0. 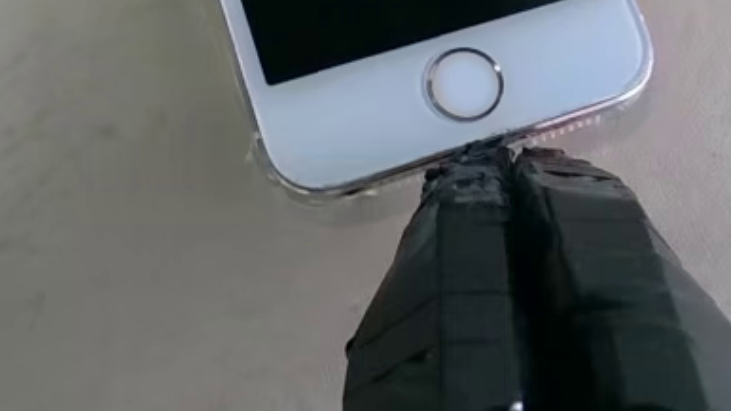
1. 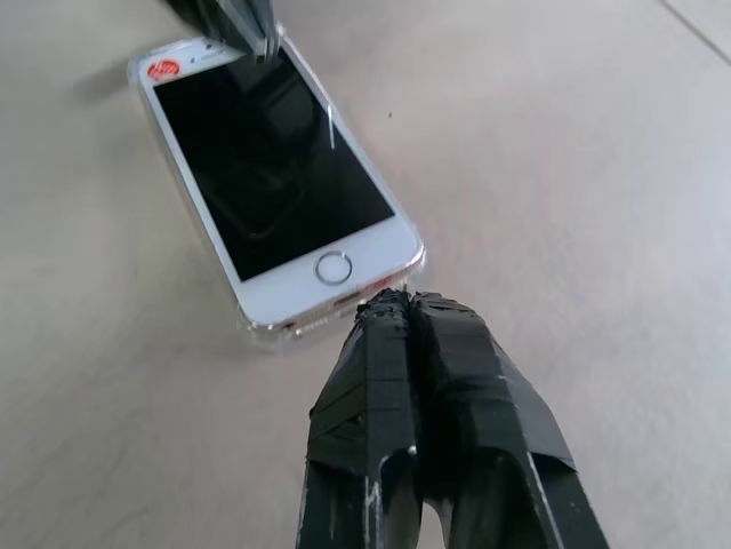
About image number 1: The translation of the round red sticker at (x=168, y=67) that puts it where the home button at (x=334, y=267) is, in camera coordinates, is 66mm to the right, 78mm down and 35mm back.
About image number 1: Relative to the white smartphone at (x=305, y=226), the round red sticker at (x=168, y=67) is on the left in the image.
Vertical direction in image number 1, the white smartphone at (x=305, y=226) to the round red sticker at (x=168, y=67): up.
